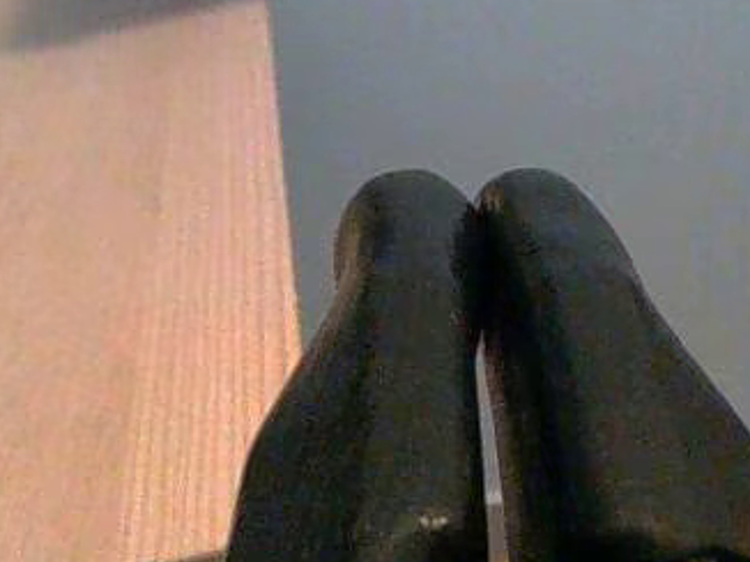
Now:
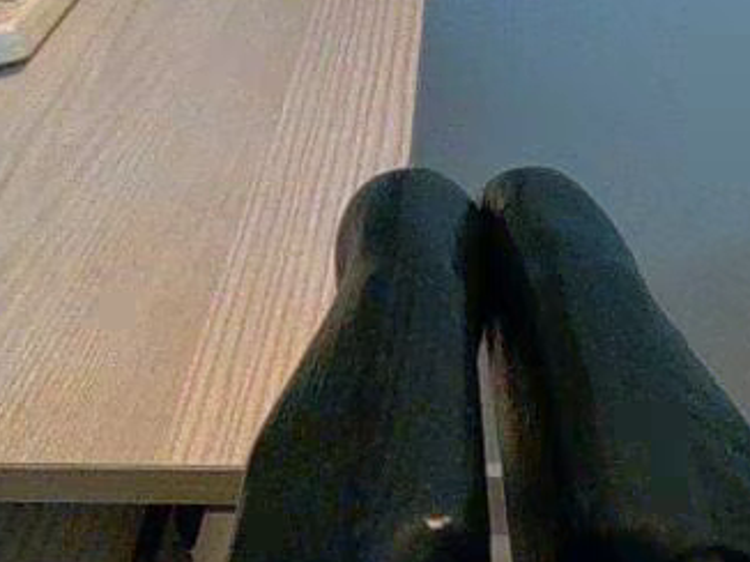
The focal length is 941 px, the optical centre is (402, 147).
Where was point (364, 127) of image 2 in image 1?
[244, 221]
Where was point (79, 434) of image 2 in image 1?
[31, 560]
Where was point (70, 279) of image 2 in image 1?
out of view
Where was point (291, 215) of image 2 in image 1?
[190, 313]
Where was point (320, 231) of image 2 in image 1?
[224, 323]
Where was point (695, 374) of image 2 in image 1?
on the gripper
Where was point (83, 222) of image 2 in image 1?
out of view
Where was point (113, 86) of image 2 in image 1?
out of view
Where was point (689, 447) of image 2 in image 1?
on the gripper
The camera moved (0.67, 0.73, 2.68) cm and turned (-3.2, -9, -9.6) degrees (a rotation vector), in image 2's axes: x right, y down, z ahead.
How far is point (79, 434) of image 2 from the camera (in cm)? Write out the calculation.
In image 1: (31, 560)
Lens distortion: small
With the camera's turn undone = (31, 560) rotated by (3.2, 9, 9.6) degrees = (144, 429)
Disparity in x = 144 - 79 = 65 px
Pixels from centre = 144 - 402 = -258 px
Depth = (focal length * move right - pixels from centre * move ahead) / disparity = (941 * 0.67 - (-258) * 2.68) / 65 = (630.47 - (-691.44)) / 65 = 1321.91 / 65 = 20.3 cm
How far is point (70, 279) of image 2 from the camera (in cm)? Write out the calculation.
In image 1: out of view, so can't triangulate
Depth: about 24.9 cm
